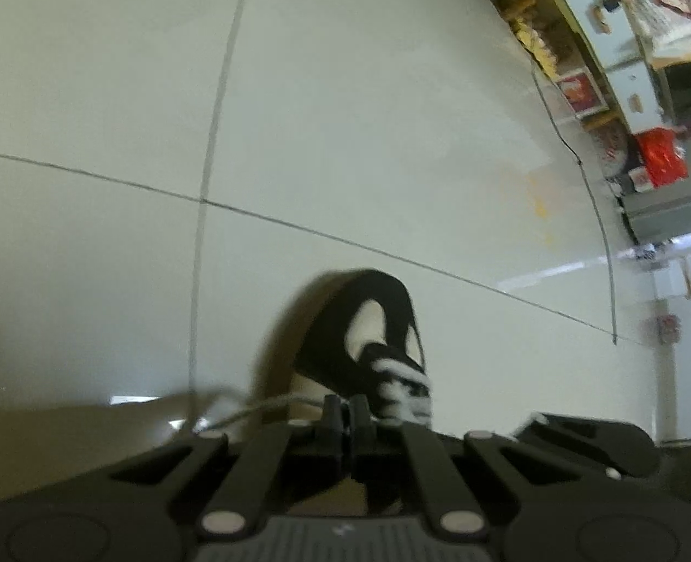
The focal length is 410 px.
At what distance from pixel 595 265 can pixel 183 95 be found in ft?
3.410

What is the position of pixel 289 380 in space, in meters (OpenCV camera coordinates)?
(-0.035, 0.061, 0.246)

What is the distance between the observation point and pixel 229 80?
26.6 cm

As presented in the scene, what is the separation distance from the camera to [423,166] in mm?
414

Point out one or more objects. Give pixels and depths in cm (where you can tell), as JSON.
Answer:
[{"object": "shoe", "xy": [374, 336], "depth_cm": 23.7}, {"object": "lace", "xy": [259, 404]}]

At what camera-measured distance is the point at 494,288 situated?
0.465 m

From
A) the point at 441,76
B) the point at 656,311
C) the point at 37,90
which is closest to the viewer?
the point at 37,90

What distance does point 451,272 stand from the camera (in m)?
0.402

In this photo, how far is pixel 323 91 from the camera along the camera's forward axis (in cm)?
33.4

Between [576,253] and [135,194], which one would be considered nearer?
[135,194]

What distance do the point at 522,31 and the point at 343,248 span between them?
1.156m

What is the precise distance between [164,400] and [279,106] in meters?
0.227

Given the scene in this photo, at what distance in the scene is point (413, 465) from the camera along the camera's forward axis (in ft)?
0.250

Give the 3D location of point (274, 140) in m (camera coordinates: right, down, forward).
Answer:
(-0.051, -0.102, 0.283)

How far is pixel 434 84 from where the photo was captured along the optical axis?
0.493 metres

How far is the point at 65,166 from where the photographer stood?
17.8cm

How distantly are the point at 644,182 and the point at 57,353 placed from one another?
207.2 cm

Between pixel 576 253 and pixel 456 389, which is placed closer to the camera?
pixel 456 389
